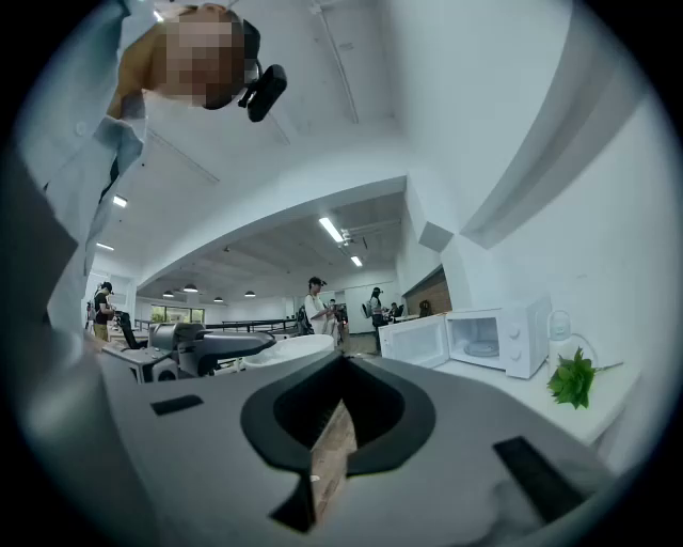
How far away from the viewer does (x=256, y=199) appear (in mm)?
1633

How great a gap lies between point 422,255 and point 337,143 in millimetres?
1699

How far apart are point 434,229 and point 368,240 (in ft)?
10.304

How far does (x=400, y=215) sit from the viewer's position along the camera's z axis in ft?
9.517

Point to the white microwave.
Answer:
(501, 341)

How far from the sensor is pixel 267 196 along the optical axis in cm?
159.1

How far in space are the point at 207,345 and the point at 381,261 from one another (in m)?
5.078

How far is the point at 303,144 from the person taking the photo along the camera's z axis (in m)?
1.623

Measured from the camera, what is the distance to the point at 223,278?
480.1 cm

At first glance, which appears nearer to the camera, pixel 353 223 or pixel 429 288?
pixel 429 288

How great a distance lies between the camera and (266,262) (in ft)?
14.946

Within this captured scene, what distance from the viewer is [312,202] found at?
143.2 cm

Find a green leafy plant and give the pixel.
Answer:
(573,379)

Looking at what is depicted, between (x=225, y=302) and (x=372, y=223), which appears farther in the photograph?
(x=225, y=302)

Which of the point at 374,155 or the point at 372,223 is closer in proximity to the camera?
the point at 374,155

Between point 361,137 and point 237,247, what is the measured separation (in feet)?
12.162

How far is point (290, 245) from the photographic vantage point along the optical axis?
401.8cm

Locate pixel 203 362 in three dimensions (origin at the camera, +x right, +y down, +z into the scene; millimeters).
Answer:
(-153, 100, 130)

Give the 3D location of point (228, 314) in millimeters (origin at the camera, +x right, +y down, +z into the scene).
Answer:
(-3772, 1416, 4603)
